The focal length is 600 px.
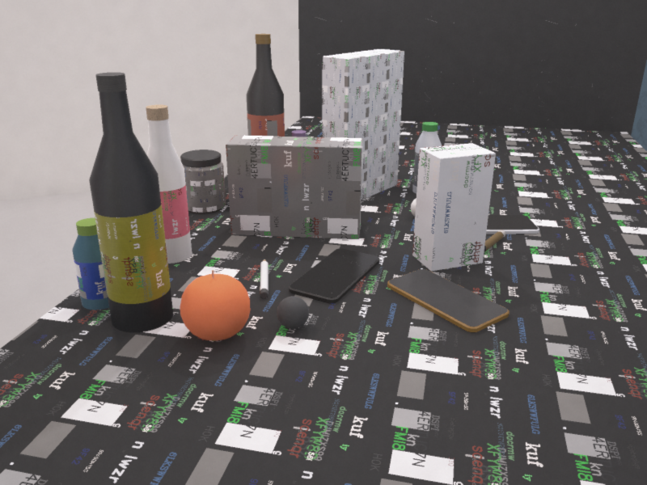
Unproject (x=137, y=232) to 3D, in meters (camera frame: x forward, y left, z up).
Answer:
(0.683, 0.212, 0.012)

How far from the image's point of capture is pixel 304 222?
0.995 m

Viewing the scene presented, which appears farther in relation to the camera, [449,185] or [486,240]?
[486,240]

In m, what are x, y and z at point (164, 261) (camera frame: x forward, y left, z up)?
(0.727, 0.193, -0.023)

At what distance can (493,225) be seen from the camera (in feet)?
3.407

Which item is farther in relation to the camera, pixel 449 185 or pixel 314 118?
pixel 314 118

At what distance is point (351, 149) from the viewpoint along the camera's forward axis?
3.082 feet

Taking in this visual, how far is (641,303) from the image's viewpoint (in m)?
0.801

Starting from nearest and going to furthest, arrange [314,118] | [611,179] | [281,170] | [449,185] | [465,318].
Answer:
[465,318], [449,185], [281,170], [611,179], [314,118]

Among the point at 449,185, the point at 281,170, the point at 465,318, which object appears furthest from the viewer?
the point at 281,170

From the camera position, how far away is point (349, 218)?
38.79 inches

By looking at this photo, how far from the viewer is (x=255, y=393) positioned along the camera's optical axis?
0.623 meters

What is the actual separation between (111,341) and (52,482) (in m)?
0.220

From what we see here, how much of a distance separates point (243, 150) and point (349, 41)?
0.993 metres

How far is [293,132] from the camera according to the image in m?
1.234

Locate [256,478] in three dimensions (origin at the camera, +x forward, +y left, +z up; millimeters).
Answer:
(516, 57, -203)

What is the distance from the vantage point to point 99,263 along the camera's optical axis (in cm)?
76.0

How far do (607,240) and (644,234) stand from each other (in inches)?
3.04

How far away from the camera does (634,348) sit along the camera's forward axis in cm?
70.1

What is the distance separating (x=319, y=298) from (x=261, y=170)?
26.9 centimetres

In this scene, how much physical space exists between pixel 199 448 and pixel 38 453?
14.5 cm

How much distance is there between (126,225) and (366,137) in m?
0.584
